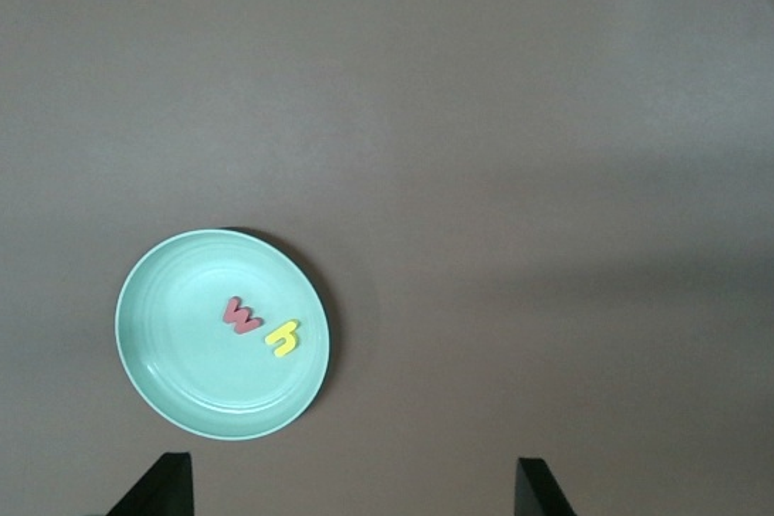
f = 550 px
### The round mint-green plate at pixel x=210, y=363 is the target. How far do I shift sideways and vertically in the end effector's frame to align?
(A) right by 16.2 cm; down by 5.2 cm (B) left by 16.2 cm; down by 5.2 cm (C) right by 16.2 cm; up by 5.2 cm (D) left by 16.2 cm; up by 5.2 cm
(B) left by 16.2 cm; down by 5.2 cm

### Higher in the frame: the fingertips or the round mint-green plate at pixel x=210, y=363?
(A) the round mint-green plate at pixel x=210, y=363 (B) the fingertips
(A) the round mint-green plate at pixel x=210, y=363

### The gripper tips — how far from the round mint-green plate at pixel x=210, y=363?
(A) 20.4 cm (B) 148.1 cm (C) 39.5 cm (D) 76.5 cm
(C) 39.5 cm

